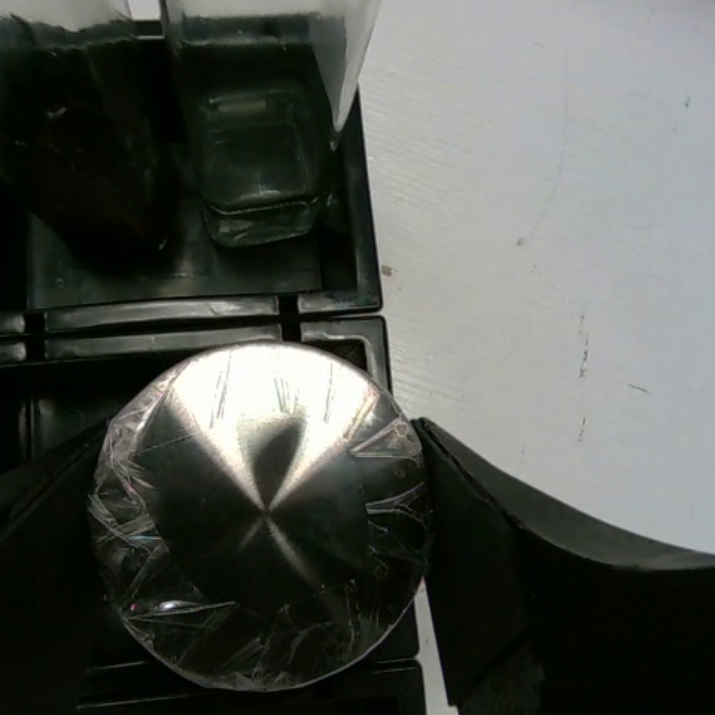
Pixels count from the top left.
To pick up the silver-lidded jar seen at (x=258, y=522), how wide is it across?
66 millimeters.
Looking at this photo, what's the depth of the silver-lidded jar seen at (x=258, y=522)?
110 millimeters.
